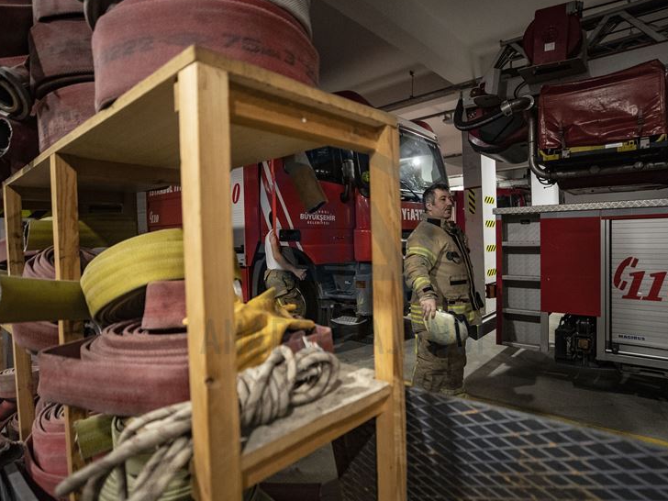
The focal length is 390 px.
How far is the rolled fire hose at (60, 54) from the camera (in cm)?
110.4
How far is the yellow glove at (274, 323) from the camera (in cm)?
84.4
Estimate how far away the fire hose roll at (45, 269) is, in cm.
124.6
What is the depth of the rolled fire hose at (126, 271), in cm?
89.2
